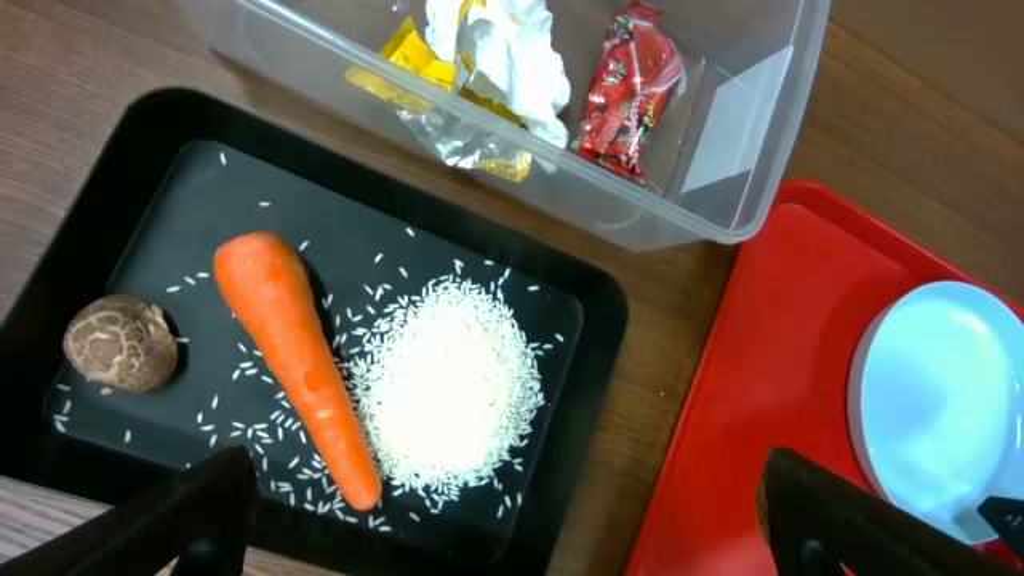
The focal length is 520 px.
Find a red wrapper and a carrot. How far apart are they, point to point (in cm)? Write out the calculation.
Red wrapper: pixel (632, 87), depth: about 32.2 cm
Carrot: pixel (304, 368), depth: about 25.3 cm
Offset in the image plane: about 24.1 cm
Depth offset = 32.2 - 25.3 = 6.9 cm
Distance = sqrt(offset in the image plane^2 + depth offset^2) = sqrt(24.1^2 + 6.9^2) = 25.1 cm
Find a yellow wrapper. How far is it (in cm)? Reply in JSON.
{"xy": [410, 55], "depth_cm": 29.6}
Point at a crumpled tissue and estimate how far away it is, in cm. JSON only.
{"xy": [512, 48], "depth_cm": 28.9}
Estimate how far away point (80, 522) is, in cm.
24.8
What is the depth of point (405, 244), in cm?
30.0
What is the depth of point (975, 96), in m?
0.441
